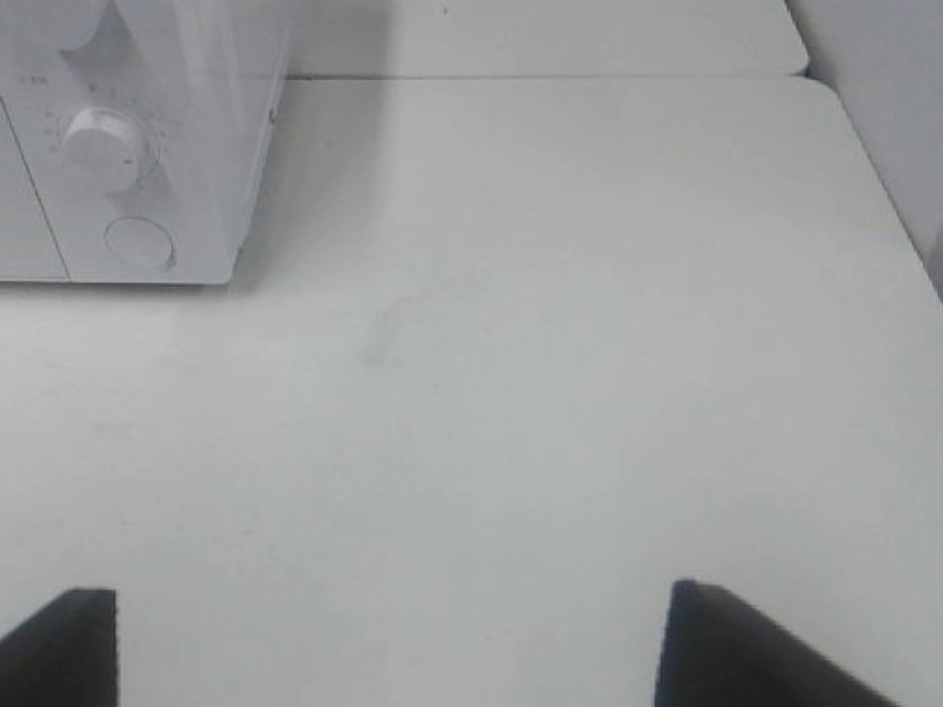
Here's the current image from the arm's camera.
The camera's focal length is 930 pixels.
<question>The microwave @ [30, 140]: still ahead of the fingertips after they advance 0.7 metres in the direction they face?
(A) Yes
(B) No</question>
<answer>(B) No</answer>
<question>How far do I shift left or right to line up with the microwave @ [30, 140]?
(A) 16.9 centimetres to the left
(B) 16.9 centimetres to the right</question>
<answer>(A) 16.9 centimetres to the left</answer>
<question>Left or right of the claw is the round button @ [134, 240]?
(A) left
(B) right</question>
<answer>(A) left</answer>
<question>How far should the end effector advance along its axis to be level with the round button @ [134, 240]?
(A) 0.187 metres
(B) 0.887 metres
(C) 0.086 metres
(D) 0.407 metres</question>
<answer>(D) 0.407 metres</answer>
